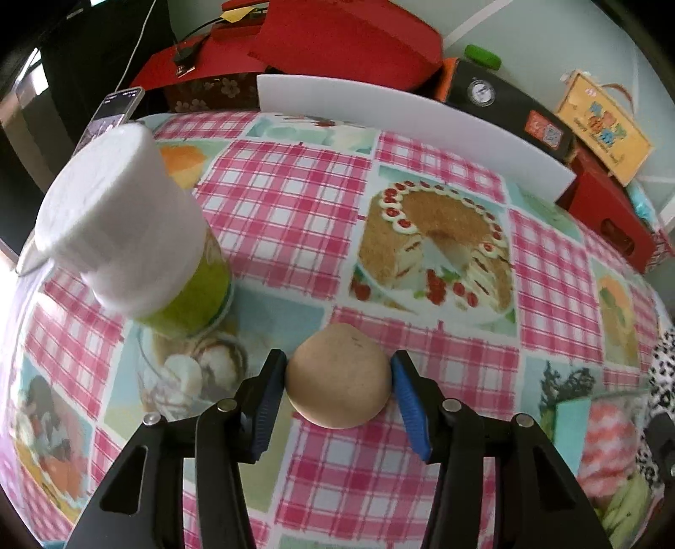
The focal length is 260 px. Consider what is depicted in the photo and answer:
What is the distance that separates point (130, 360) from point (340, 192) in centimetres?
17.1

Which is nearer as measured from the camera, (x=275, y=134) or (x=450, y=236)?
(x=450, y=236)

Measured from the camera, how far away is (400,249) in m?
0.152

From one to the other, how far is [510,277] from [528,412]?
0.301 feet

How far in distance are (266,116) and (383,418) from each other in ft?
0.857

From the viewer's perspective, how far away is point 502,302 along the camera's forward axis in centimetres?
14.2

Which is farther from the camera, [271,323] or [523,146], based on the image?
[523,146]

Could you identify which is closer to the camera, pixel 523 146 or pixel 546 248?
pixel 546 248

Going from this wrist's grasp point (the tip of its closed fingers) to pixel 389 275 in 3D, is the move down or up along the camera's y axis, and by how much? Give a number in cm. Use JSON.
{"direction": "up", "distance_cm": 4.3}

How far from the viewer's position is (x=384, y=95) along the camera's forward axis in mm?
205

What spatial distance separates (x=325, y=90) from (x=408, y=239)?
0.198 meters

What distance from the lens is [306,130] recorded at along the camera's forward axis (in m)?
0.192

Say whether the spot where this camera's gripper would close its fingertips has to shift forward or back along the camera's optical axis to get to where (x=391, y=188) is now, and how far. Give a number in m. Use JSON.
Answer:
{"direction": "forward", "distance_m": 0.039}

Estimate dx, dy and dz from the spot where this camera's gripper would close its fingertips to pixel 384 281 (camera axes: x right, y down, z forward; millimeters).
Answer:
(27, -40, 12)

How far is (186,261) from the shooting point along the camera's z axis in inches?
3.02

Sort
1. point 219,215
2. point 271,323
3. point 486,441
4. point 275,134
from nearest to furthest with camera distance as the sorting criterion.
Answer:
point 486,441 → point 271,323 → point 219,215 → point 275,134

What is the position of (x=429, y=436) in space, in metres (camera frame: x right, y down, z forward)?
(0.028, 0.044, 0.065)

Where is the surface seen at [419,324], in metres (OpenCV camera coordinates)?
(0.045, 0.018, 0.133)

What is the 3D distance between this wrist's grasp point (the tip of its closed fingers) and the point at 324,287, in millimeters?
38

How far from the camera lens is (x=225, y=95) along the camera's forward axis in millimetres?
331

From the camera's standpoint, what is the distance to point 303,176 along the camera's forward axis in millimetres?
170

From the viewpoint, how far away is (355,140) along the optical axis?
0.622 ft

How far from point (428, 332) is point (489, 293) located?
5.3 centimetres

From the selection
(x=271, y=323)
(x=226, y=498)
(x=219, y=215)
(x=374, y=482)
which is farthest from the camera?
(x=219, y=215)

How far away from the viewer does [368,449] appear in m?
0.105

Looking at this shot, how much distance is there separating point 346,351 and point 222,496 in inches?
3.04

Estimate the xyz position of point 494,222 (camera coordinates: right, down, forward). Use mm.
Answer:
(121, -52, 167)
